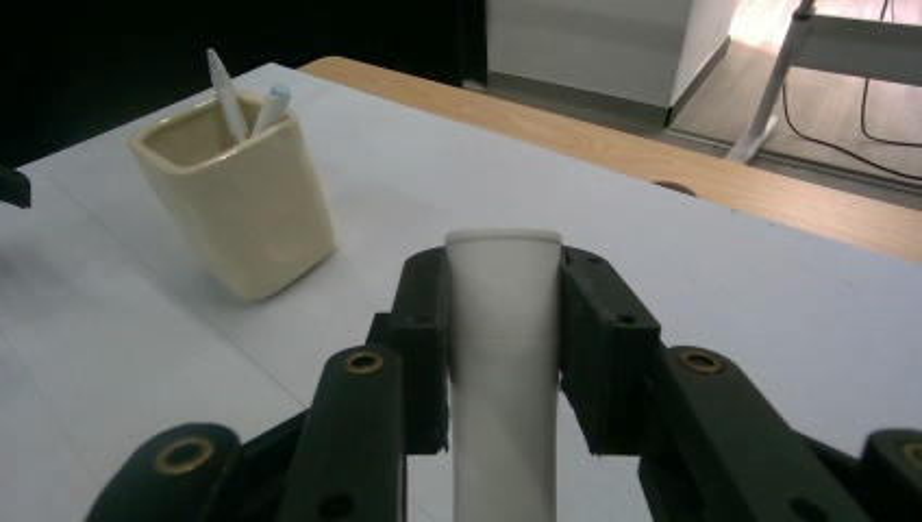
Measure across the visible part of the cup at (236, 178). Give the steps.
Actual size ≈ 12.8 cm
Endpoints: (199, 104), (288, 283)
Size in the image = √((288 − 199)² + (283 − 104)²) = 200 px
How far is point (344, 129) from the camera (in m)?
0.489
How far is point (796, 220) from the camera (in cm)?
36.6
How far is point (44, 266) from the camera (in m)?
0.363
